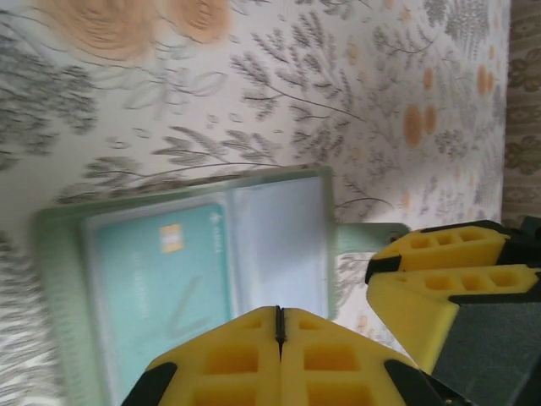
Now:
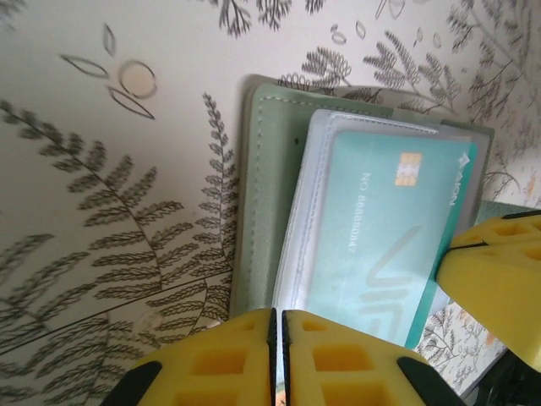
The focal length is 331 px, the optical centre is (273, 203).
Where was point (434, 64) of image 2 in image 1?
[239, 136]
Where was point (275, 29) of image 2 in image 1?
[46, 155]
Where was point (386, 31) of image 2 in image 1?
[171, 126]
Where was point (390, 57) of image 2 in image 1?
[184, 144]
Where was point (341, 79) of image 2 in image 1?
[133, 174]
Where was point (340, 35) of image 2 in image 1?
[119, 142]
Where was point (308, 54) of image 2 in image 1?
[89, 165]
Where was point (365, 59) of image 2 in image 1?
[155, 153]
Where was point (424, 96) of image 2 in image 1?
[235, 163]
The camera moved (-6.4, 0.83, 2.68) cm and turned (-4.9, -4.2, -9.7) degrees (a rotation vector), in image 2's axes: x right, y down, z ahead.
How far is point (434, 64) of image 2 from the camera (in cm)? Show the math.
In image 1: (239, 136)
Lens distortion: small
With the camera's turn undone = (239, 136) rotated by (4.9, 4.2, 9.7) degrees = (277, 104)
Disparity in x = 277 - 434 = -157 px
Pixels from centre = 277 - 273 = 4 px
Depth = (focal length * move right - pixels from centre * move ahead) / disparity = (331 * (-6.4) - 4 * 2.68) / (-157) = (-2118.4 - 10.72) / (-157) = -2129.12 / (-157) = 13.6 cm
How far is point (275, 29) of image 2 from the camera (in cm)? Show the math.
In image 1: (46, 155)
Lens distortion: small
With the camera's turn undone = (46, 155) rotated by (4.9, 4.2, 9.7) degrees = (89, 94)
Disparity in x = 89 - 275 = -186 px
Pixels from centre = 89 - 273 = -184 px
Depth = (focal length * move right - pixels from centre * move ahead) / disparity = (331 * (-6.4) - (-184) * 2.68) / (-186) = (-2118.4 - (-493.12)) / (-186) = -1625.28 / (-186) = 8.7 cm
